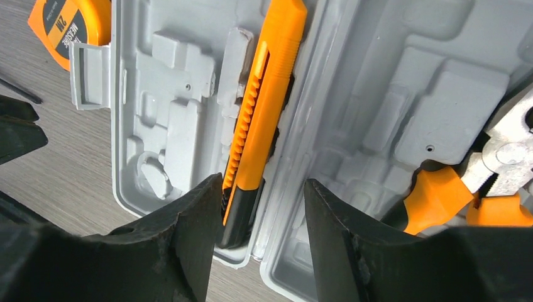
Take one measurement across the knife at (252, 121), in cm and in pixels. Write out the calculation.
Real size ≈ 2.4 cm
Opposite edges: (237, 117), (277, 128)
Size in pixels = √((277 − 237)² + (128 − 117)²) = 41 px
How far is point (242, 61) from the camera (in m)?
0.14
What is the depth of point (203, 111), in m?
0.17
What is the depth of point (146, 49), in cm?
17.6
